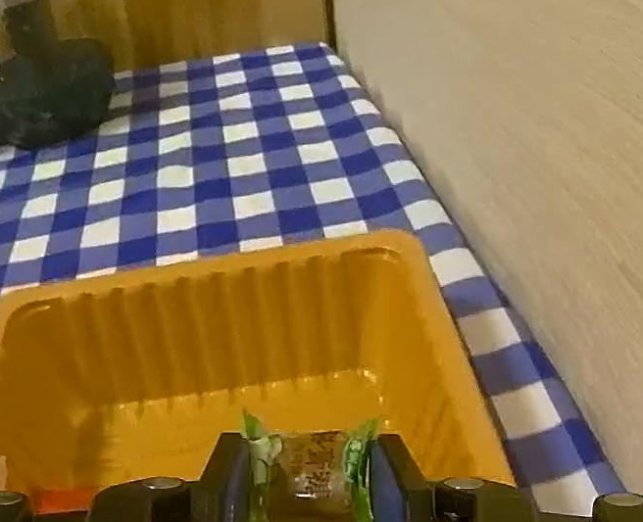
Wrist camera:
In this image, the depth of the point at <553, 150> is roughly 33 cm.
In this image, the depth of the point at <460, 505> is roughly 10 cm.
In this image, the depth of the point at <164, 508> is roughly 9 cm.
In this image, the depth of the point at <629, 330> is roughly 29 cm.
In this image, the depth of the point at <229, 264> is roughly 36 cm.
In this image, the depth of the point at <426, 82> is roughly 49 cm.
